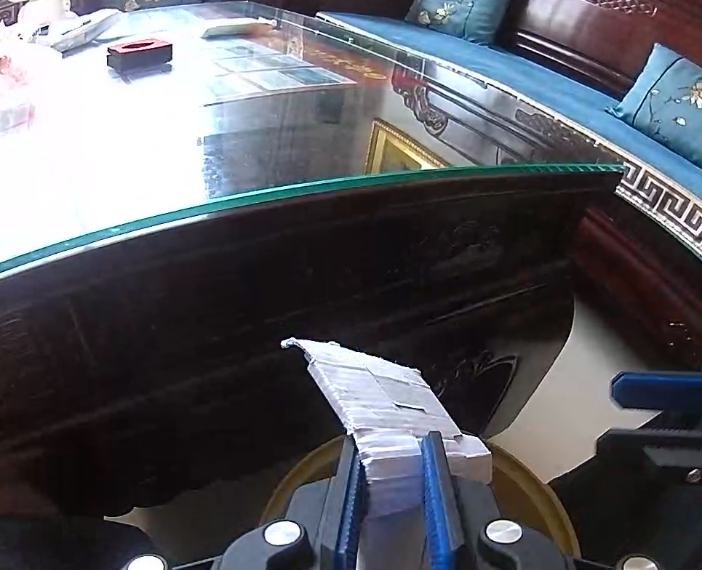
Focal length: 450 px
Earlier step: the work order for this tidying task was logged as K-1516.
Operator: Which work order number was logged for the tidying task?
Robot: K-1516
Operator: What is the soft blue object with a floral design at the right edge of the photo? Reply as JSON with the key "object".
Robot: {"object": "pillow"}
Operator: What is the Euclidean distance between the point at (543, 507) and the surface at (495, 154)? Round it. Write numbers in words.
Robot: Thirty-two centimetres
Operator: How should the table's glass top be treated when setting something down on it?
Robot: Set things down gently; avoid knocking the edge.
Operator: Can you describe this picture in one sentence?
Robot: A gripper with blue-lined jaws holds a flat item wrapped in whitish strips in front of a dark carved wooden table with a glass top, with a blue-cushioned wooden bench behind it.
